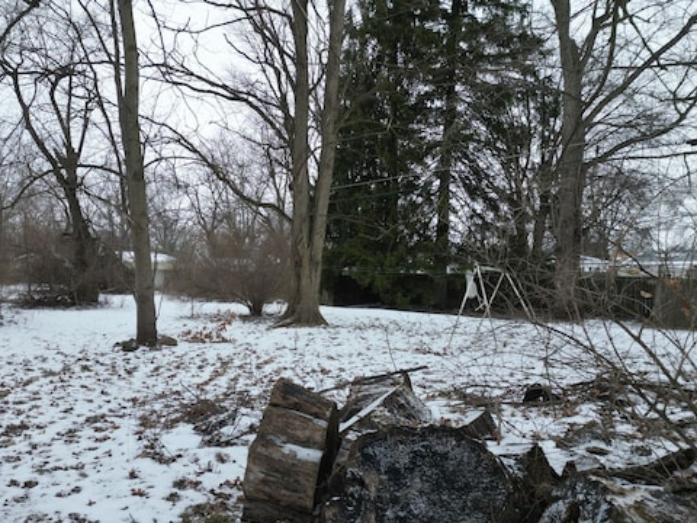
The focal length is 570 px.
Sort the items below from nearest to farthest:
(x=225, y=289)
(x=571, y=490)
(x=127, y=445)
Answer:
(x=571, y=490) → (x=127, y=445) → (x=225, y=289)

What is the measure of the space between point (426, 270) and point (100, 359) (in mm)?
12624

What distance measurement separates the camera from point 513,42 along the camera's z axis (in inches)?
372

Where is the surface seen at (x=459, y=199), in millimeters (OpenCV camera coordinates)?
(2700, -1512, 14265)

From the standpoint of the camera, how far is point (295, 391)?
134 inches

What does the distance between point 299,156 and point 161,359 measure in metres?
6.40

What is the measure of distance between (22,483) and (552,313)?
3357 mm

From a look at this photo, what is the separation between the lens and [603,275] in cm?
311

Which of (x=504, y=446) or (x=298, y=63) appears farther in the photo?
(x=298, y=63)

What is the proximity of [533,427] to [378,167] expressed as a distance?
1691 centimetres

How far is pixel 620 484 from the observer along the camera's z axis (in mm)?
2672

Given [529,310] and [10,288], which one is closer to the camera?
[529,310]

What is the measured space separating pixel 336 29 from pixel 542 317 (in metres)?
11.0

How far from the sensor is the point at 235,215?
29.1 metres

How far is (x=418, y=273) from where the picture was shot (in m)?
19.7

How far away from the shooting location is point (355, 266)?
20734 millimetres

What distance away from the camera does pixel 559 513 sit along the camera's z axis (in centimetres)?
259

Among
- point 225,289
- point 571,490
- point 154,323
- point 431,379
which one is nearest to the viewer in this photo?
point 571,490

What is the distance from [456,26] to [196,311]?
470 inches

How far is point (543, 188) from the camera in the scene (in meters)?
3.17

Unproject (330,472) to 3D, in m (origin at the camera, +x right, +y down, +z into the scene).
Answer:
(-0.10, 1.18, 3.20)

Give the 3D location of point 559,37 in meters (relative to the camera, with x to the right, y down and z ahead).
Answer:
(2.69, -2.87, 7.54)

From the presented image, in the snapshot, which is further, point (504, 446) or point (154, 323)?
point (154, 323)
